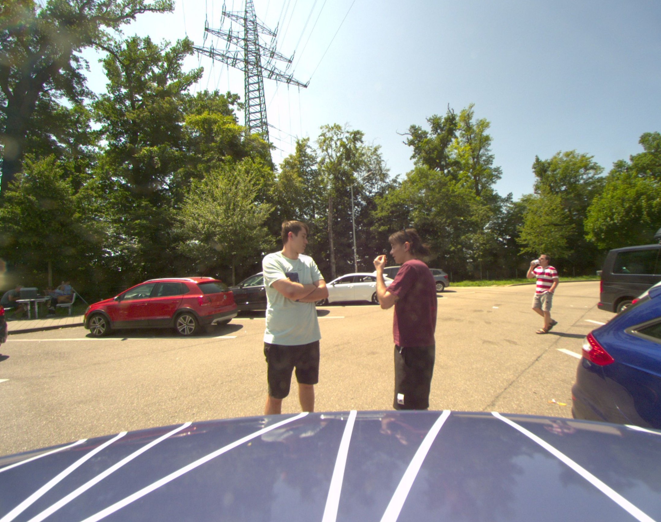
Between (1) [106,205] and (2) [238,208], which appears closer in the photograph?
(2) [238,208]

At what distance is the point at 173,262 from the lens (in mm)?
22252

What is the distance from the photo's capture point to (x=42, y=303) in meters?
11.0

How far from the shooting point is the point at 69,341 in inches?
313

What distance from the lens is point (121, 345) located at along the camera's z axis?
7.20 meters

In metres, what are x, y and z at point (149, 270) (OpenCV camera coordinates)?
(-12.68, 0.71, 20.91)

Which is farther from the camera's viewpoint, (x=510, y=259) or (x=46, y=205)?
(x=510, y=259)

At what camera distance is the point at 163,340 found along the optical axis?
7561mm

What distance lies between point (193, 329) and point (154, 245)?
17266 mm

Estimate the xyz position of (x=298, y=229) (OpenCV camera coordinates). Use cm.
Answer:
(-270, -283, 2549)

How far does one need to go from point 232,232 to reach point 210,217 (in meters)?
1.37

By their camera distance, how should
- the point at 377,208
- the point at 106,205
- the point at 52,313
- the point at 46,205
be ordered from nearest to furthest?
the point at 52,313
the point at 46,205
the point at 106,205
the point at 377,208

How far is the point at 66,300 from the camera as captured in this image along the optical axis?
39.5ft

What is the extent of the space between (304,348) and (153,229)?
74.3 ft

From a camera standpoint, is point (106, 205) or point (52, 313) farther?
point (106, 205)

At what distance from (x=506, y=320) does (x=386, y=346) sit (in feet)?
25.7

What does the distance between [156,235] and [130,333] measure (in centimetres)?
1691

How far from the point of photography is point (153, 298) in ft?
24.7

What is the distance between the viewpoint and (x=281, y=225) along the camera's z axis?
85.1ft

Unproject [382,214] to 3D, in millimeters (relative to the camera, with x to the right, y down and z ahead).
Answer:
(5188, -4445, 26413)

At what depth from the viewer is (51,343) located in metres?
7.76

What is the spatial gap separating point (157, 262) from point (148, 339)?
1578 cm

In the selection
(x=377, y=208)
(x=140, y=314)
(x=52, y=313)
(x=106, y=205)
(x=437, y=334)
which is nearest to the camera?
(x=437, y=334)
